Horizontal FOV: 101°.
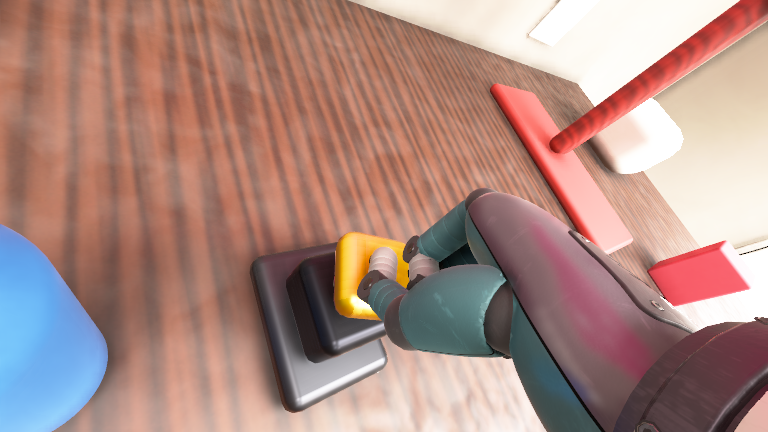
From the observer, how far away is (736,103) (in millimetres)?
1474

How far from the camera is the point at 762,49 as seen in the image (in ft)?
4.59

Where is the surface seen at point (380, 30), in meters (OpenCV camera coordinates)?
(-0.007, -0.352, 0.601)

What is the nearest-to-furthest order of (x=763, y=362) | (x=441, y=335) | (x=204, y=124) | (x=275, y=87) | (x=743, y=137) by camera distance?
(x=763, y=362)
(x=441, y=335)
(x=204, y=124)
(x=275, y=87)
(x=743, y=137)

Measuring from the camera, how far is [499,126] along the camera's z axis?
66.8 centimetres

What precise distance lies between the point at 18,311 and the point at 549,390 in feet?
0.47

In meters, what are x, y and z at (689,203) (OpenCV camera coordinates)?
(1.576, -0.064, 1.635)

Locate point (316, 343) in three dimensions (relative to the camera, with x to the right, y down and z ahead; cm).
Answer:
(-4.4, 8.3, 20.6)

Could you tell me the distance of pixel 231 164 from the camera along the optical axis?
307 mm

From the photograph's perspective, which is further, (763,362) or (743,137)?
(743,137)

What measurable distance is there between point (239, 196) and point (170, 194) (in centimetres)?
5.3

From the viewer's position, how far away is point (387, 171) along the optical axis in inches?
16.48

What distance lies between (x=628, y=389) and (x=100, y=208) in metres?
0.31

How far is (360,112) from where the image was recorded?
17.70 inches

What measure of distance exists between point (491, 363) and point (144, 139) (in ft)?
1.34

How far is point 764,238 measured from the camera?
4.759ft

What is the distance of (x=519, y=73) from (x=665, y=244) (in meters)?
0.61

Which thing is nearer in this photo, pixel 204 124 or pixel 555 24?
pixel 204 124

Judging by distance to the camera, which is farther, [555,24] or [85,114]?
[555,24]

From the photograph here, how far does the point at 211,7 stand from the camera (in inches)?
15.66

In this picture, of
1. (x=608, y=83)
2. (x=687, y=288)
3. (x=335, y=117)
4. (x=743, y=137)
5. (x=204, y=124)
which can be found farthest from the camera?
(x=743, y=137)

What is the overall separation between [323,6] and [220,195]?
422mm

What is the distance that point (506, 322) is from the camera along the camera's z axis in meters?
0.09
